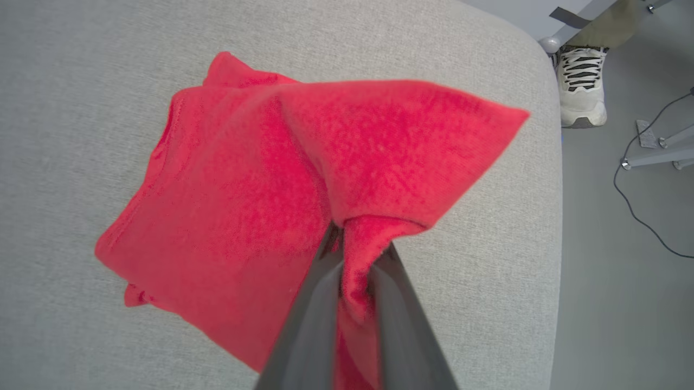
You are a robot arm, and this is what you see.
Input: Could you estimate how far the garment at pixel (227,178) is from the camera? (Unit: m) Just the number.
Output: 0.165
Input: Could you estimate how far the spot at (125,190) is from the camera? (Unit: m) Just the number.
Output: 0.197
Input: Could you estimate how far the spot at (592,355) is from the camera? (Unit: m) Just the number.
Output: 0.675
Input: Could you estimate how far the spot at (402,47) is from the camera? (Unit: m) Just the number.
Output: 0.268
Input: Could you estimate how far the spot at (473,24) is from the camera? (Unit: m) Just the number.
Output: 0.303
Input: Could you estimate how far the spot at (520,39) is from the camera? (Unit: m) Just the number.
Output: 0.316
